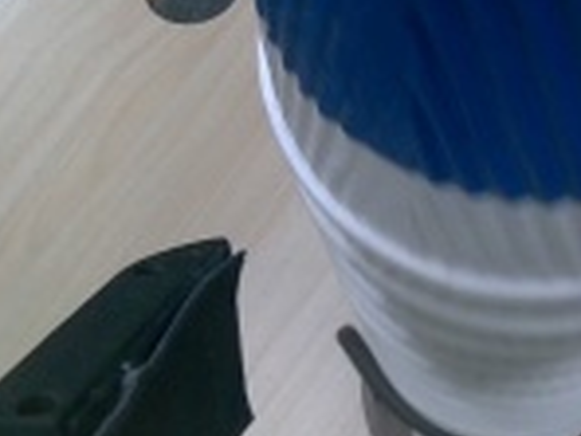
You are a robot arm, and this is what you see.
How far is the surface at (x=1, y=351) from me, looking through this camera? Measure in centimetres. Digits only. 40.6
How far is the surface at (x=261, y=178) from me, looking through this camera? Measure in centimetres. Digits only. 41.8
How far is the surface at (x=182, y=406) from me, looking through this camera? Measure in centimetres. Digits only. 8.3
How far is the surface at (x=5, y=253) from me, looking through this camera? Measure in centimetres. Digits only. 42.4
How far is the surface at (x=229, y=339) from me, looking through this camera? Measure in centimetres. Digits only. 9.3
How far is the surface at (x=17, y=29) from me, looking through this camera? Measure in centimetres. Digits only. 47.1
